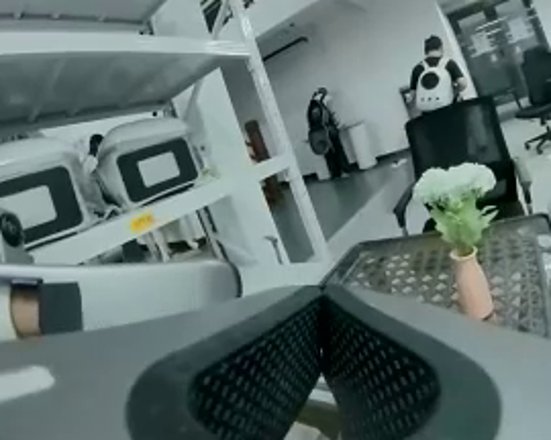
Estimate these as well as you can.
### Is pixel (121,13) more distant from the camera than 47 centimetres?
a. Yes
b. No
a. Yes

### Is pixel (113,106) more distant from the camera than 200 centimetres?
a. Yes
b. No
b. No

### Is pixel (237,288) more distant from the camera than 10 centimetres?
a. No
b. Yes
b. Yes

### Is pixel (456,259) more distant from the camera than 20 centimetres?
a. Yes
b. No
a. Yes

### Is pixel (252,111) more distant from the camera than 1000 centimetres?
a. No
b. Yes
a. No

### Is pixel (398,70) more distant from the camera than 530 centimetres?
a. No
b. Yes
a. No

